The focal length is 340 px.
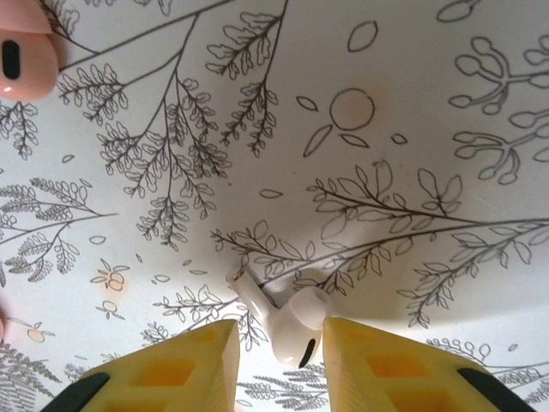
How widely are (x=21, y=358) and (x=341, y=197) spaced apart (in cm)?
17.3

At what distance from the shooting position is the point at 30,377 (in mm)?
164

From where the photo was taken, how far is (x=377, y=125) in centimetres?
7.0

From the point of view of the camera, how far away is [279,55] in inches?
2.67

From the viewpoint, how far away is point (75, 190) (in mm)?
98

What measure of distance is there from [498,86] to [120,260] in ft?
0.36

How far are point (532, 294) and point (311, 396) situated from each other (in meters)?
0.08

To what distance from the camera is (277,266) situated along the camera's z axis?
3.73 inches

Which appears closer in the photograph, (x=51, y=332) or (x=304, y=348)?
(x=304, y=348)

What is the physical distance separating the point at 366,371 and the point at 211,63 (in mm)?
70

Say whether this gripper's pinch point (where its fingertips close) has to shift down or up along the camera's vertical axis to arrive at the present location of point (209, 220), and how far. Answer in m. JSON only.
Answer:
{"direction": "up", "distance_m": 0.032}

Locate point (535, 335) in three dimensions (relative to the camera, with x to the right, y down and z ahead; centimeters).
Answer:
(6.8, 3.4, 8.7)

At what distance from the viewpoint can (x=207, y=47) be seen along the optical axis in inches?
2.77

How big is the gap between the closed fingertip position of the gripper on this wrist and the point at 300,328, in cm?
0.6

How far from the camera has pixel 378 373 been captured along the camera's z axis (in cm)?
7.2

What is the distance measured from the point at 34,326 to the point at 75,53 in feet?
0.40

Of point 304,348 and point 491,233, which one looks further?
point 304,348

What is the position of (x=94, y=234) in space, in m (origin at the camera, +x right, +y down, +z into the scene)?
(-0.058, 0.009, 0.105)

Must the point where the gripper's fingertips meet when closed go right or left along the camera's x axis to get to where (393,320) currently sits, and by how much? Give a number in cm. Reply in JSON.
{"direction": "right", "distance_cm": 3.2}

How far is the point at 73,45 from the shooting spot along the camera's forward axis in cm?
7.6

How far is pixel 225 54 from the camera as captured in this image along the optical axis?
7.0 centimetres

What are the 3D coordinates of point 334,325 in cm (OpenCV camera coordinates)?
(1.4, 3.0, 8.3)

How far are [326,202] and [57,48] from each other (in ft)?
0.24

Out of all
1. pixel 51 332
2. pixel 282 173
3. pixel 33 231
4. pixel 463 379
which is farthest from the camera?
pixel 51 332

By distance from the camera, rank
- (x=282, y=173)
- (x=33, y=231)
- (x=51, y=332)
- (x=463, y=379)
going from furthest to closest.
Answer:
(x=51, y=332) > (x=33, y=231) > (x=282, y=173) > (x=463, y=379)

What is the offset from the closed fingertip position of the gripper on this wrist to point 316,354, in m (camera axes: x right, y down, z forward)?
(0.012, 0.013, 0.016)

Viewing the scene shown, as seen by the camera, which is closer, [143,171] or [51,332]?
[143,171]
